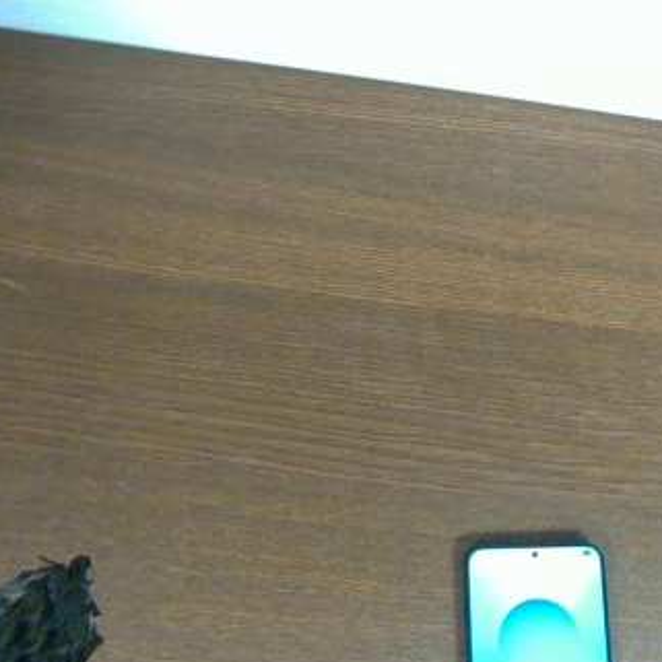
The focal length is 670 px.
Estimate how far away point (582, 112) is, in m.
0.439
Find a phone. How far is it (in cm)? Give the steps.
Pixel: (537, 584)
Endpoints: (469, 646), (609, 641)
Size in pixels = sqrt((609 - 469)**2 + (646 - 641)**2) = 140 px
Physical size ~ 7.5 cm
Distance from the camera = focal length * physical size / size in pixels = 670 * 7.5 / 140 = 35.9 cm
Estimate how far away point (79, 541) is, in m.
0.343
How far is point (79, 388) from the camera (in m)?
0.363
